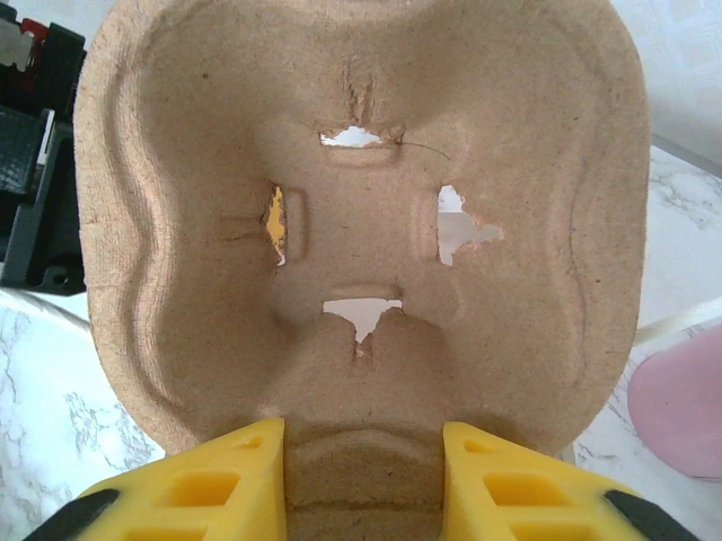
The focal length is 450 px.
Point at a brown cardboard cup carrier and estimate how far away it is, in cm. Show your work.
Pixel: (510, 102)
Endpoints: (86, 270), (640, 270)
Size in the image = 640 - 86 = 554 px
Real size ≈ 10.6 cm
Distance from the camera = focal length · real size / size in the image = 450 · 10.6 / 554 = 8.6 cm
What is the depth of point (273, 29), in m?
0.088
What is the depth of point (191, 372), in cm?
9.0
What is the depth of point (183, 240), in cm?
9.0
